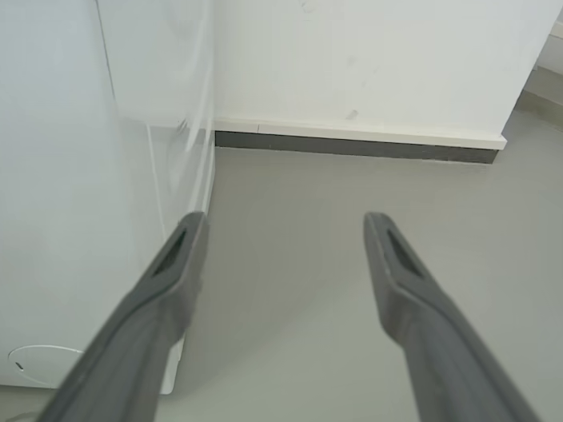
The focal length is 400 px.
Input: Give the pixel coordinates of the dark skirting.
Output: column 353, row 145
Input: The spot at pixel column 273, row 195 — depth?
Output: 840 mm.
